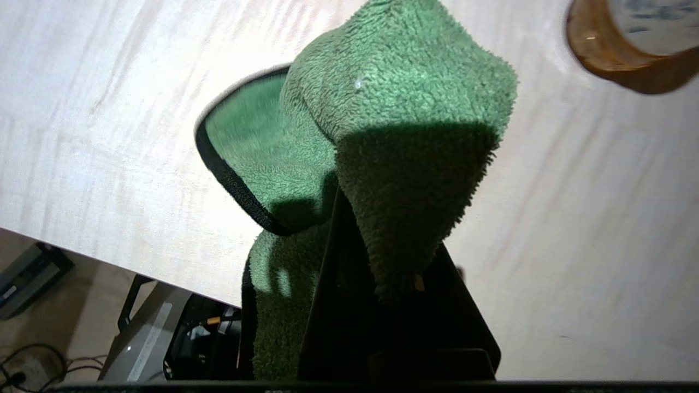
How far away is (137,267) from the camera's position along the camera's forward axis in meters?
0.24

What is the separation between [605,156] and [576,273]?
0.08 metres

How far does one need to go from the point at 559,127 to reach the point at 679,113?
0.280 ft

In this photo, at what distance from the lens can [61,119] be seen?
232 mm

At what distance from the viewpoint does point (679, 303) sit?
24.5cm

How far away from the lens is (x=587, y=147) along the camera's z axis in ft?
0.79

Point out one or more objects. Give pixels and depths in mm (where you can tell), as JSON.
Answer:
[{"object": "green cloth", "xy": [383, 120]}, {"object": "tabletop", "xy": [574, 228], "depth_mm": 243}]

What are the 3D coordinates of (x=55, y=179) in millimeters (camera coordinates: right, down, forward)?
(-198, -12, 234)

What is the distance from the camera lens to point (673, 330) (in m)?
0.25

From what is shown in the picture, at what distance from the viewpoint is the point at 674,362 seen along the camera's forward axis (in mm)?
247

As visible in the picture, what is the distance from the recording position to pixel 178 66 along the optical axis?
0.23 m

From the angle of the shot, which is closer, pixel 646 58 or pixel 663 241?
pixel 646 58

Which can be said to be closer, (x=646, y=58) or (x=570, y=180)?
(x=646, y=58)

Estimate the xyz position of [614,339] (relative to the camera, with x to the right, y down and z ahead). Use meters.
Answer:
(0.187, 0.100, 0.246)

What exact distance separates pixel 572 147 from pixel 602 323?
126 millimetres

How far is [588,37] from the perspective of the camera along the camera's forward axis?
214 millimetres

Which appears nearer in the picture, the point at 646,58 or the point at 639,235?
the point at 646,58

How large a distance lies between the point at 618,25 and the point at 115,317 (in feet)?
4.05
